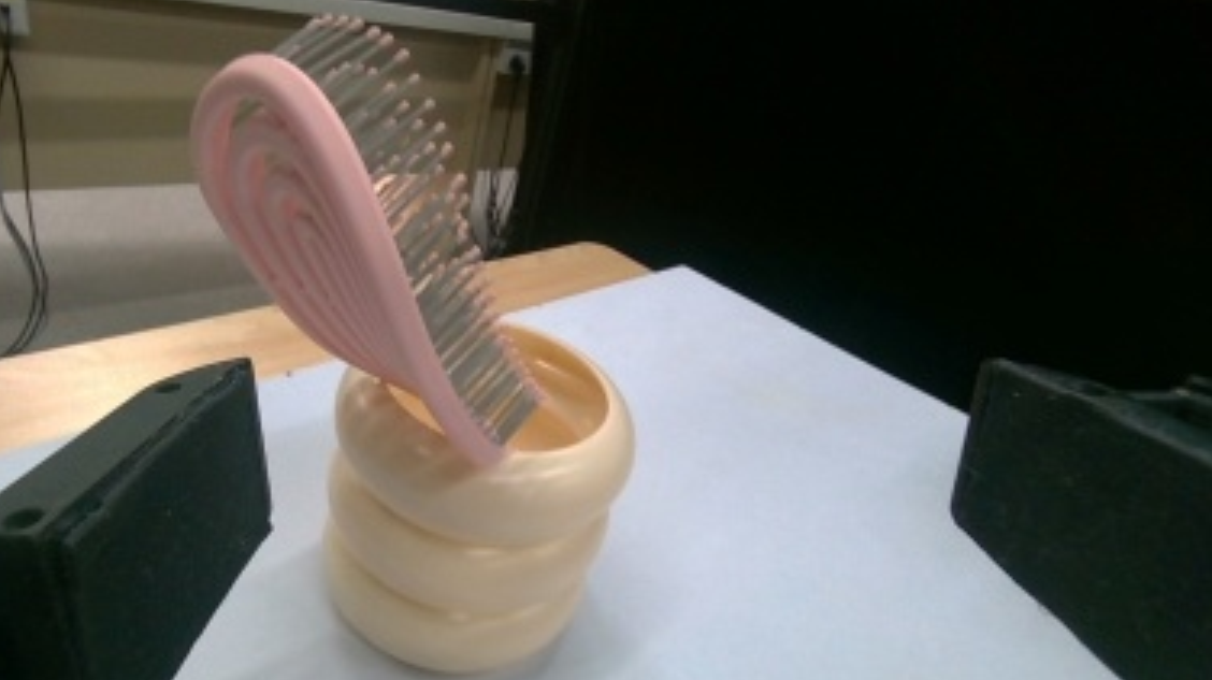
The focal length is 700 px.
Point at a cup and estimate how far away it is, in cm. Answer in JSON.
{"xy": [475, 517], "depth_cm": 20.7}
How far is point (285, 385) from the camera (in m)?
0.374
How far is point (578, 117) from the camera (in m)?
1.484
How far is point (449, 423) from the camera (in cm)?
16.3
